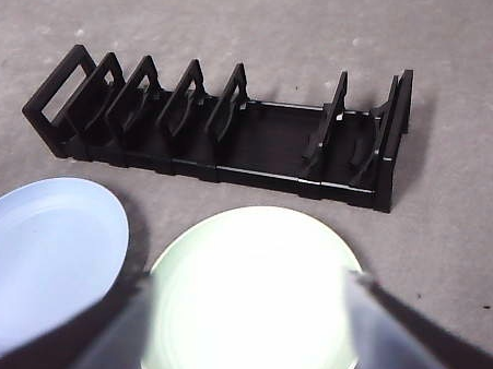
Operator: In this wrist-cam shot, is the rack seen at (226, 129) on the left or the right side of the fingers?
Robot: Left
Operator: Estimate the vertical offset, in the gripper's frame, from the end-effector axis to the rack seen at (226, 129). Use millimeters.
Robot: 65 millimeters down
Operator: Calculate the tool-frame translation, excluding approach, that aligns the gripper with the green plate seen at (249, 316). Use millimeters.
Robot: 7 millimeters left; 190 millimeters down
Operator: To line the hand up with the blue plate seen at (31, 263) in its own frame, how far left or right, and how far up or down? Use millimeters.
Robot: 231 millimeters left; 184 millimeters down
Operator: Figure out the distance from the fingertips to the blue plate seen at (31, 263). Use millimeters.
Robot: 443 millimeters
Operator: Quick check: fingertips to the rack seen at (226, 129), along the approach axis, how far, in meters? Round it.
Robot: 0.42 meters
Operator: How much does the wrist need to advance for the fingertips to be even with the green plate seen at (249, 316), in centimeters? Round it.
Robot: 25 centimeters
